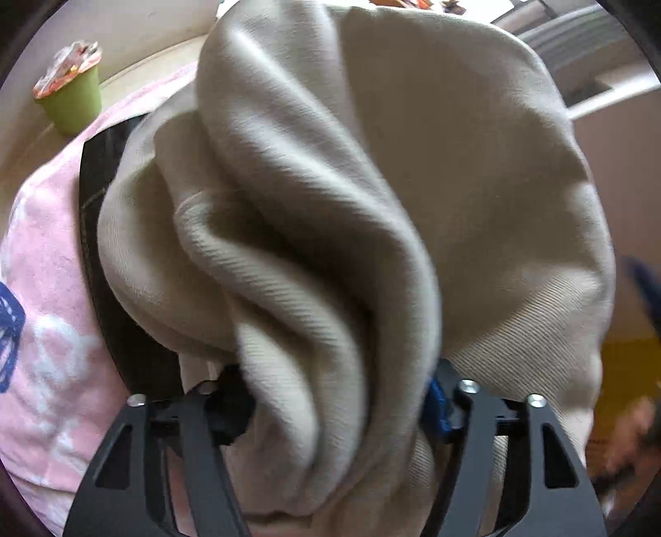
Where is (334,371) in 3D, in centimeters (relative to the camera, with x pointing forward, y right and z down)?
(6.9, 0.1, 2.8)

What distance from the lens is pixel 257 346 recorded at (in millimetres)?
63

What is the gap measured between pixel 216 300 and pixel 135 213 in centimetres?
4.9

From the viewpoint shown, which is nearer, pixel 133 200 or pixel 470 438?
pixel 470 438

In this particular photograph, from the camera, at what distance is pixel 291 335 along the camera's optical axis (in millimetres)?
68

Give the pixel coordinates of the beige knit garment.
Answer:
[372, 198]

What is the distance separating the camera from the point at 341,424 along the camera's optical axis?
69 millimetres

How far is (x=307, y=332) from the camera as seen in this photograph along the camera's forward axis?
0.066m

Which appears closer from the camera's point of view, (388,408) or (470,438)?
(470,438)

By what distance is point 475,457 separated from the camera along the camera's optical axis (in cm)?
4.5

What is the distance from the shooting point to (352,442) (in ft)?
0.220

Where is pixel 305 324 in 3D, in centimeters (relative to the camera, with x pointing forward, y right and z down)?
(6.5, -0.7, 1.3)

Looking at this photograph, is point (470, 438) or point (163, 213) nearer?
point (470, 438)

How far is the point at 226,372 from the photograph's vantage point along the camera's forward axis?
0.080 meters

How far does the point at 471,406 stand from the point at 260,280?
2.83 inches

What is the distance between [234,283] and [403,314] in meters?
0.045

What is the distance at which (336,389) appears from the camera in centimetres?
6.9
